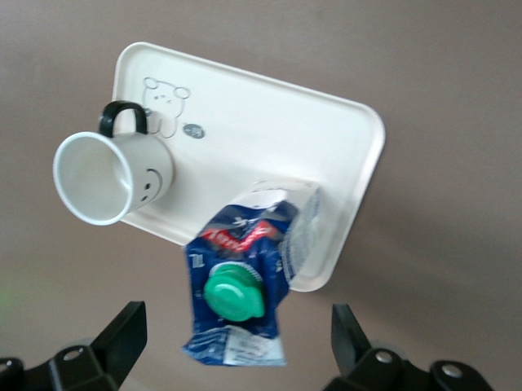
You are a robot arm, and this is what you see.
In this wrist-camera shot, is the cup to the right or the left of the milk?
Left.
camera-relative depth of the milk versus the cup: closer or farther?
Closer.
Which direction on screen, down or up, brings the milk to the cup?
Up.
